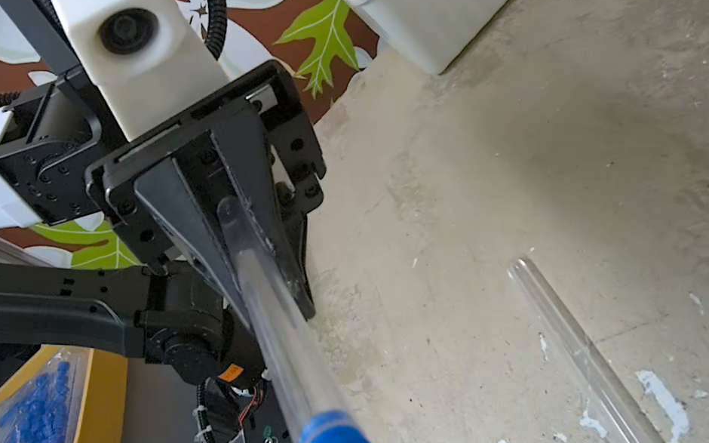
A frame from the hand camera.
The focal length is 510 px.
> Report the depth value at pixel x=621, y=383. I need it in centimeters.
Looks like 32.2cm.
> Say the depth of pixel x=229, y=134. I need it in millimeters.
Depth: 201mm.
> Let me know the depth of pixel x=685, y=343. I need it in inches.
I'd say 12.3in.
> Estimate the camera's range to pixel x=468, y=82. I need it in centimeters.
52.0cm or so.
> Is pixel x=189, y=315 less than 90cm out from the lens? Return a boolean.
true
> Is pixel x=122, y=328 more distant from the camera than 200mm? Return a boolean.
true
